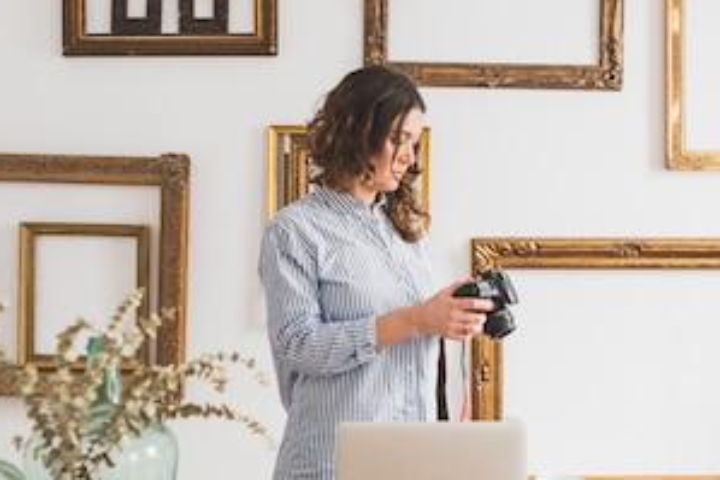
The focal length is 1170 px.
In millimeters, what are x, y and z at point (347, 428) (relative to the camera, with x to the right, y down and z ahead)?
(-17, 286, 1798)

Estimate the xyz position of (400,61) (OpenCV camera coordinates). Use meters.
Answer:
(0.11, -0.49, 3.23)

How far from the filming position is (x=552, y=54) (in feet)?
10.6

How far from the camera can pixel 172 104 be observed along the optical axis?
3265mm

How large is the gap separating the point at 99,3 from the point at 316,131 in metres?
1.02

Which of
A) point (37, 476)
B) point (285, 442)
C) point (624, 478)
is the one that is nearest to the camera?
point (37, 476)

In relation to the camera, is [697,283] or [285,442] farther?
[697,283]

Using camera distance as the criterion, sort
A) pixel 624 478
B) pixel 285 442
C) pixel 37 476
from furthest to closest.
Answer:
pixel 624 478
pixel 285 442
pixel 37 476

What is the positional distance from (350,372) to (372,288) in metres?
0.18

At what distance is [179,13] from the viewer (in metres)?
3.26

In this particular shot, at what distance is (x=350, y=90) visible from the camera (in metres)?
2.51

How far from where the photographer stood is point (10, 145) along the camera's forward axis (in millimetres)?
3285

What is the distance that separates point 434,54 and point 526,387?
96cm

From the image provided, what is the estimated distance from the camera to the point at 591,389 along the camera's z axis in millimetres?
3238

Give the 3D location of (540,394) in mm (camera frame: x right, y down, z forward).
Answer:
(504, 430, 3242)

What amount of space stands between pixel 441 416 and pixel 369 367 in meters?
0.24

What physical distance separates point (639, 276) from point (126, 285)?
1422mm

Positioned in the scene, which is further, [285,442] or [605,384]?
[605,384]

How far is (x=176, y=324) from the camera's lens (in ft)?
10.7

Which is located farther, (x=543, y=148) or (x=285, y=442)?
(x=543, y=148)

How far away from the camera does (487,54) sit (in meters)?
3.23

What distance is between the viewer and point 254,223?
10.7ft

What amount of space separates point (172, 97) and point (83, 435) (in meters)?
1.85
